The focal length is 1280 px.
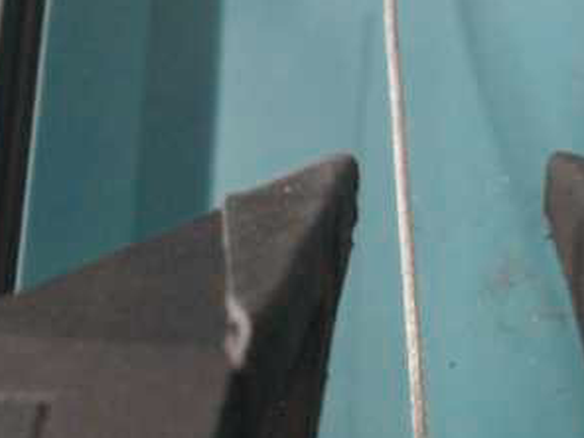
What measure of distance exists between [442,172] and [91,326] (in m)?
0.148

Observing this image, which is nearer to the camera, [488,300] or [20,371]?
[20,371]

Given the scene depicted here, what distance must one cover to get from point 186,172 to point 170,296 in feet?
0.468

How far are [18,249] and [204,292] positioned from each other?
0.417 feet

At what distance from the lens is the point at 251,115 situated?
23.6cm

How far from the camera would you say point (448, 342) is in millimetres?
222

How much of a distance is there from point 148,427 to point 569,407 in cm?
15.2

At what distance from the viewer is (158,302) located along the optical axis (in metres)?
0.092

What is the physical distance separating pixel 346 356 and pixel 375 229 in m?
0.023

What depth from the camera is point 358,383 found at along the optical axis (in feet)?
0.728

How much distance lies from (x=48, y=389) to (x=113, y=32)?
0.170 metres

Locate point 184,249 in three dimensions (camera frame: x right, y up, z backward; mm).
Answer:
(-9, -2, -106)

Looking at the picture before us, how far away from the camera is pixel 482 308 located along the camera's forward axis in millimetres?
222

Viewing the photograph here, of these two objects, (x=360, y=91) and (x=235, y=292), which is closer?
(x=235, y=292)

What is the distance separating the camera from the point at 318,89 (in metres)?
0.235

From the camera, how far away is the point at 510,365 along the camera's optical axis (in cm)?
21.9

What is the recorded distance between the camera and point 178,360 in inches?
3.20

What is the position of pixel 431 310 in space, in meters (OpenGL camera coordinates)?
(0.024, -0.016, -0.223)

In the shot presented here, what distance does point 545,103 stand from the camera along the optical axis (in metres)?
0.229

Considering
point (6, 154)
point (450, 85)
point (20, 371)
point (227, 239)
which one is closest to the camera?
point (20, 371)

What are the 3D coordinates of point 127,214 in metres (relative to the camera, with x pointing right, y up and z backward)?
(-0.030, 0.001, -0.234)

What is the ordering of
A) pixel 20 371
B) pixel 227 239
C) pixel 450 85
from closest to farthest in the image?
1. pixel 20 371
2. pixel 227 239
3. pixel 450 85
